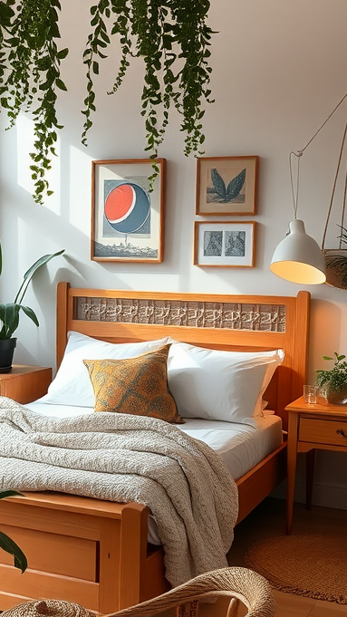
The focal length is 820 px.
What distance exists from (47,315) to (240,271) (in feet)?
4.39

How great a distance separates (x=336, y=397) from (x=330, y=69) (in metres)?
1.76

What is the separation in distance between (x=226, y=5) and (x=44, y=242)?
1792 millimetres

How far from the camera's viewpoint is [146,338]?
195 inches

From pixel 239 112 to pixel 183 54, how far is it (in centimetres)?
281

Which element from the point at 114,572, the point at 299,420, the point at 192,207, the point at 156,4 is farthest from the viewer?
the point at 192,207

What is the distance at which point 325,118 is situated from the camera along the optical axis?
4524 mm

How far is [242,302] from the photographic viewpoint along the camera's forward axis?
15.5 feet

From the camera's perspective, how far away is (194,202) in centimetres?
484

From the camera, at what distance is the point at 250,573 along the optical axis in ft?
6.03

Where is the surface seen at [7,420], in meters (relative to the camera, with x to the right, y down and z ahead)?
(-0.73, 0.49, 3.56)

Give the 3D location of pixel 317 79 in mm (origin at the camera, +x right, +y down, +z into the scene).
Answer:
(775, -1233, 4533)

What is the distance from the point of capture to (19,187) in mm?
5350

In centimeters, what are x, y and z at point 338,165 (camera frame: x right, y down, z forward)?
(88, -77, 450)

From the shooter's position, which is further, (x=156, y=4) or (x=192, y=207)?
(x=192, y=207)

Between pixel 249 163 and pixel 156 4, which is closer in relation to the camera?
pixel 156 4

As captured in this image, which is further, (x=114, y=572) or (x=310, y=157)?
(x=310, y=157)

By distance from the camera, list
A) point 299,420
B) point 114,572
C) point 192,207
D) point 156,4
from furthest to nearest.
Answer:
point 192,207, point 299,420, point 114,572, point 156,4

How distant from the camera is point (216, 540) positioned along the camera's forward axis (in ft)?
10.4

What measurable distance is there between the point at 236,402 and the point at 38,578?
160 cm

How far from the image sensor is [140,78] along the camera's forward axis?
4.92m

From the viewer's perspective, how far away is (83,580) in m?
2.87

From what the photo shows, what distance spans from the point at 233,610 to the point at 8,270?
12.8 feet
